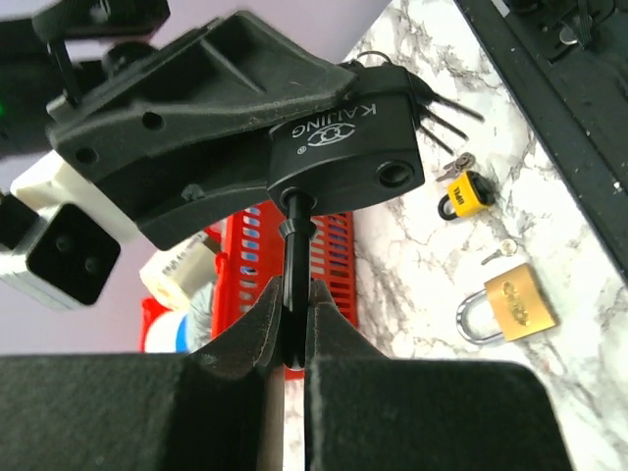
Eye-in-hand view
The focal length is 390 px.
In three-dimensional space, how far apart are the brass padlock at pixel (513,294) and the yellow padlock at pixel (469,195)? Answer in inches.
It comes to 4.7 in.

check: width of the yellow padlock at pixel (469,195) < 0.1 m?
yes

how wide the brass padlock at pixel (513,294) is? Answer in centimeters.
6.4 cm or so.

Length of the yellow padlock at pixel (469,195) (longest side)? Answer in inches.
2.8 in, roughly.

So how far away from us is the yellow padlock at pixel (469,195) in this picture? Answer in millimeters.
Close to 438 mm.

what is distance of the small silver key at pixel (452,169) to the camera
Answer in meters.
The camera is 0.497 m from the small silver key at pixel (452,169).

